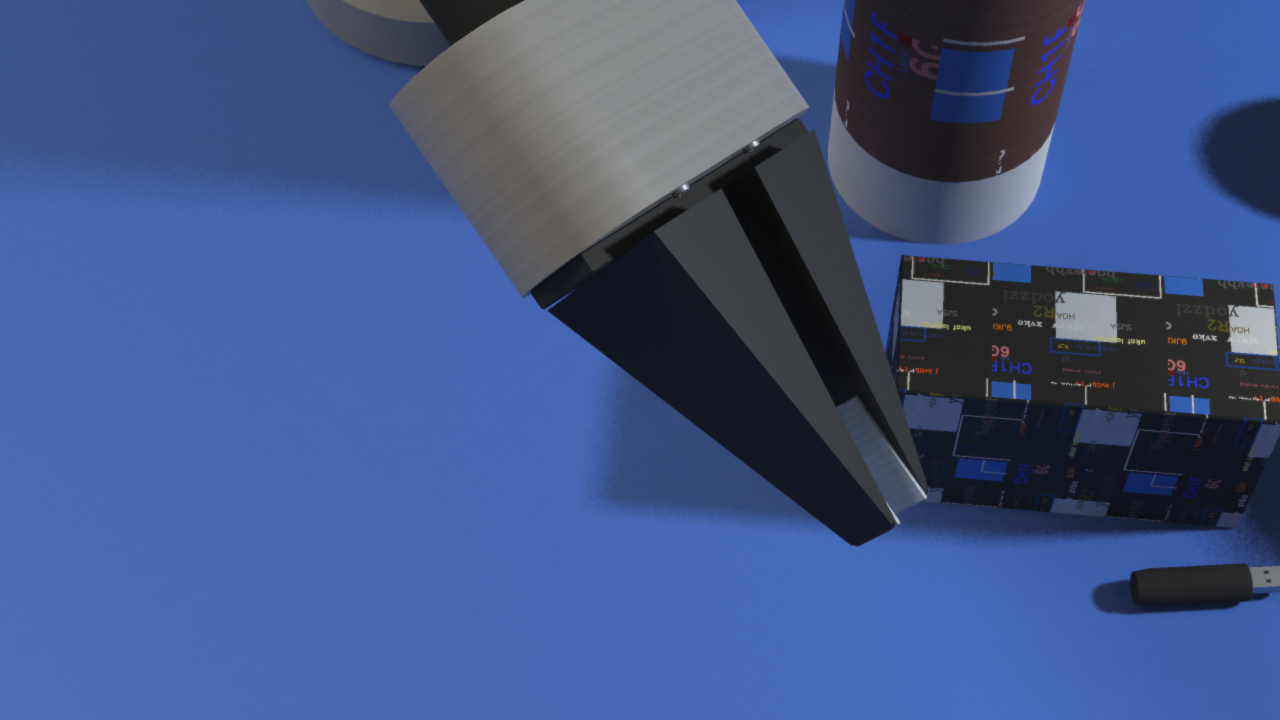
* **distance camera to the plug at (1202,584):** 75.2cm
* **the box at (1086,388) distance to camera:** 72.6cm
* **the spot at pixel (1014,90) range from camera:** 77.8cm
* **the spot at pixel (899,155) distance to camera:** 81.4cm
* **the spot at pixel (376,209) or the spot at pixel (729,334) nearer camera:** the spot at pixel (729,334)
